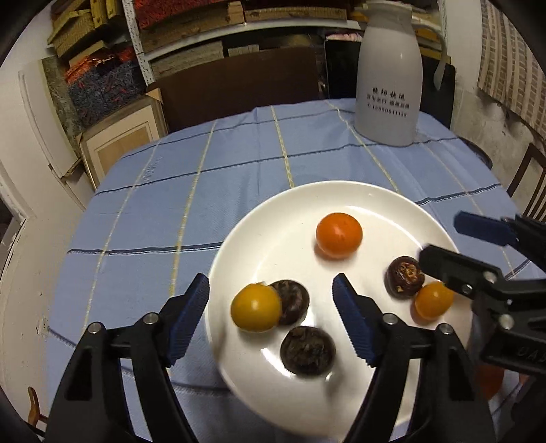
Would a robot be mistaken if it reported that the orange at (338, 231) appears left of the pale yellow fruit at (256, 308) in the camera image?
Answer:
yes
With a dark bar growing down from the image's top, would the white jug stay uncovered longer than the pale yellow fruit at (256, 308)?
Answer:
no
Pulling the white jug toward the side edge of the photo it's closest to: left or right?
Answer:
right
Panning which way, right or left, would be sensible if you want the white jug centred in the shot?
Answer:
right
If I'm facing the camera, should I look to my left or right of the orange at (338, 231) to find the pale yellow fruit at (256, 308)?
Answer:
right
